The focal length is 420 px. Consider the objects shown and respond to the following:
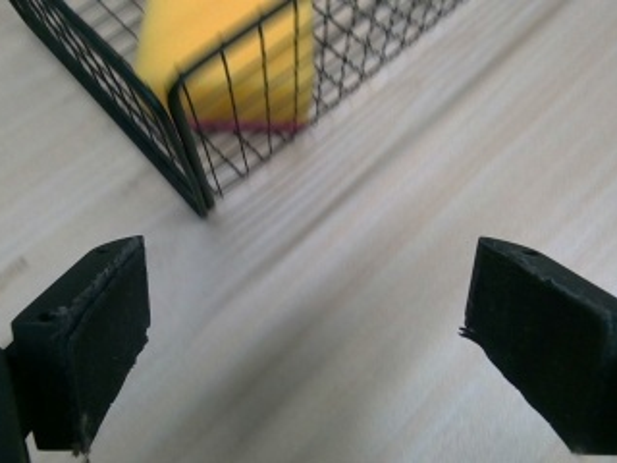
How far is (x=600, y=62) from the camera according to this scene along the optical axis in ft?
0.676

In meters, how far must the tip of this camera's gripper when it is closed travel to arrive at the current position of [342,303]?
0.056

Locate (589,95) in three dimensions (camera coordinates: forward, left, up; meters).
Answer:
(0.200, -0.126, 0.062)

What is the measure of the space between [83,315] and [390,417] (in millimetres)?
122

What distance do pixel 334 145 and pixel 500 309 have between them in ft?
0.379

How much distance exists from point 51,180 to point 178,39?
8.4cm

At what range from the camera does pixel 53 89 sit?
0.192 meters

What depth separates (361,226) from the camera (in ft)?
0.574

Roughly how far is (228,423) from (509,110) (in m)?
0.178

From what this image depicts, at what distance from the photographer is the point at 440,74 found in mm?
201

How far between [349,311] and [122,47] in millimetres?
168

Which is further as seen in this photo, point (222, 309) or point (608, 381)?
point (222, 309)

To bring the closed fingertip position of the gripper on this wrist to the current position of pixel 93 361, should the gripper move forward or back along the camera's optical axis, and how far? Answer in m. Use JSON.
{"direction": "back", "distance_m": 0.048}

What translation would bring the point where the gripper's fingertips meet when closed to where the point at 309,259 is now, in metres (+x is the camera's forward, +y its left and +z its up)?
(0.056, -0.001, -0.004)

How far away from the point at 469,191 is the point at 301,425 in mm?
115

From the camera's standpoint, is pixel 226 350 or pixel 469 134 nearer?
pixel 226 350

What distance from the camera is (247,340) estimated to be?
0.521ft

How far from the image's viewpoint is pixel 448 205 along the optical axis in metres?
0.180

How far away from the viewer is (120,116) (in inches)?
7.25

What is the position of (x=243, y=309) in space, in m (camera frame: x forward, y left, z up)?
(0.162, 0.025, -0.031)

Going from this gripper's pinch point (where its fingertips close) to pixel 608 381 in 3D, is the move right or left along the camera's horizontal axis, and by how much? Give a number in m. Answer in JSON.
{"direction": "right", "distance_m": 0.046}

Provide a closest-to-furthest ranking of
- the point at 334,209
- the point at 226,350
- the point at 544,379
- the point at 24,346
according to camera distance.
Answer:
1. the point at 24,346
2. the point at 544,379
3. the point at 226,350
4. the point at 334,209

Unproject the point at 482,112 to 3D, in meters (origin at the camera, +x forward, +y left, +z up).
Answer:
(0.195, -0.078, 0.053)

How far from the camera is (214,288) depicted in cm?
16.4

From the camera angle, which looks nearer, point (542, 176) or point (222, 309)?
point (222, 309)

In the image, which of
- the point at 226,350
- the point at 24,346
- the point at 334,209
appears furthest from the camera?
the point at 334,209

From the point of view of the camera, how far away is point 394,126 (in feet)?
0.628
